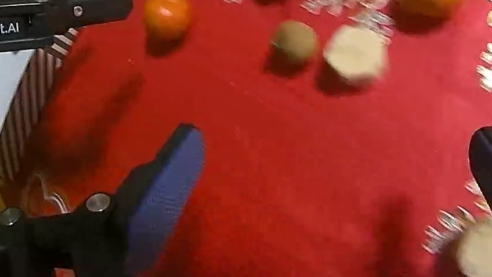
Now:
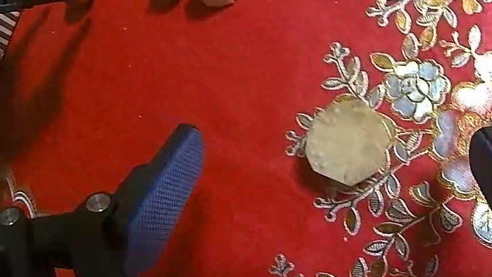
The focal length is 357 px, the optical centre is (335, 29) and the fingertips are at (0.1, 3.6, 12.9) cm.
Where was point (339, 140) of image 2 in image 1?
out of view
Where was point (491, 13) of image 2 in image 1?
out of view
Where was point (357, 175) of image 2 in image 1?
out of view
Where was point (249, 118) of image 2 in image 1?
[390, 212]
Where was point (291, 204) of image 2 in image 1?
out of view
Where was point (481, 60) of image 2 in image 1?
out of view
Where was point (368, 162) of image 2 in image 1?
out of view
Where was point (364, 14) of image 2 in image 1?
out of view
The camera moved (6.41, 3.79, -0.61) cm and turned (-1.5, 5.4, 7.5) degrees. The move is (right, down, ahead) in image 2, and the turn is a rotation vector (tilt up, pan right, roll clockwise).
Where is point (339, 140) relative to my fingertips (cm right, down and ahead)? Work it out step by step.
Same point in image 1: out of view, so can't triangulate
Depth by eye ≈ 13.3 cm
Right of the camera ≈ 0.1 cm
Down from the camera ≈ 4.3 cm
From the fingertips = (right, down, depth) - fingertips = (0.1, 4.3, 13.3) - (0.1, 3.6, 12.9) = (0.0, 0.7, 0.4) cm
Would closing now pinch that exact spot? yes
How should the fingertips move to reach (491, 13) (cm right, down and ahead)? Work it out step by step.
Same point in image 1: out of view, so can't triangulate
Depth by eye ≈ 15.8 cm
Right of the camera ≈ 7.4 cm
Down from the camera ≈ -0.8 cm
From the fingertips = (right, down, depth) - fingertips = (7.4, -0.8, 15.8) - (0.1, 3.6, 12.9) = (7.3, -4.4, 2.9) cm
Would closing now pinch that exact spot? no
